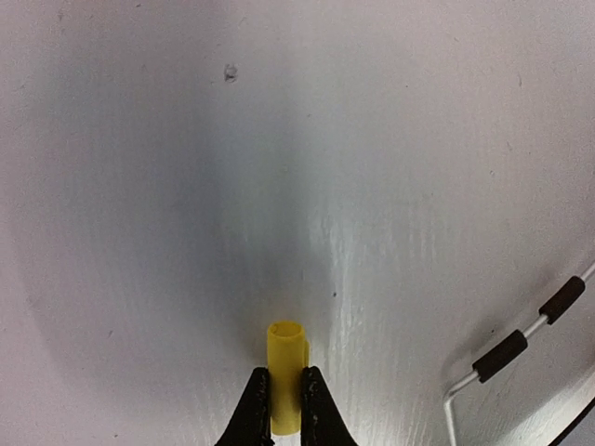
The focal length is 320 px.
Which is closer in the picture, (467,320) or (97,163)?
(97,163)

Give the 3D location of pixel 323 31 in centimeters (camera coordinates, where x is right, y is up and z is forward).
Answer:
(1.0, 5.6, 8.4)

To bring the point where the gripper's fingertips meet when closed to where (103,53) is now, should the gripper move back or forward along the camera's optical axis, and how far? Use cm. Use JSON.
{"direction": "back", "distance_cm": 1.8}

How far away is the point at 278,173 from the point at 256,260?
27mm

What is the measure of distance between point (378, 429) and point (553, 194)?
0.436 ft

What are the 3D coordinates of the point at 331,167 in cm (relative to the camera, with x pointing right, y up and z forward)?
(1.2, 1.5, 9.2)

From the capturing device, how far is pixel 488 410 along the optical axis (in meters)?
0.130

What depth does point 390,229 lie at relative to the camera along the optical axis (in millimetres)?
98

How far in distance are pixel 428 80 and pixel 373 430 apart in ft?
0.473

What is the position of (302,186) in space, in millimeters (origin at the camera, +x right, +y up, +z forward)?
(4, 9, 92)

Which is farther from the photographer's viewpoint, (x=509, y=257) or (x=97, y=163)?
(x=509, y=257)

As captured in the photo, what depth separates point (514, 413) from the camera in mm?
136

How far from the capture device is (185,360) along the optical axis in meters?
0.098

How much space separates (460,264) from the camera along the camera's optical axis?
0.347 ft

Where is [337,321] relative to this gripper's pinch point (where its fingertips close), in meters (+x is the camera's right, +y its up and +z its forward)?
(0.016, 0.016, 0.009)

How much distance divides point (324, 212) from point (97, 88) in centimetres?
7.9

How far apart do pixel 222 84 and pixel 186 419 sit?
12.1 centimetres

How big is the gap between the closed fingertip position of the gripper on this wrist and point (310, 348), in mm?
13

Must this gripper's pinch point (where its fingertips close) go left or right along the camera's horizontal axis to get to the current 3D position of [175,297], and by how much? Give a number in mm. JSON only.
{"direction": "left", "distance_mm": 36}

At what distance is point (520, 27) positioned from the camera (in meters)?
0.092

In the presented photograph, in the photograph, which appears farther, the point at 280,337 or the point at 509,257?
the point at 509,257

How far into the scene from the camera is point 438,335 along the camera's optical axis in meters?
0.111

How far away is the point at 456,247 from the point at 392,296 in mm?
30

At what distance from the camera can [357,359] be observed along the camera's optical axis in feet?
0.350

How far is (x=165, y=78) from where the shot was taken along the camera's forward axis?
80 millimetres
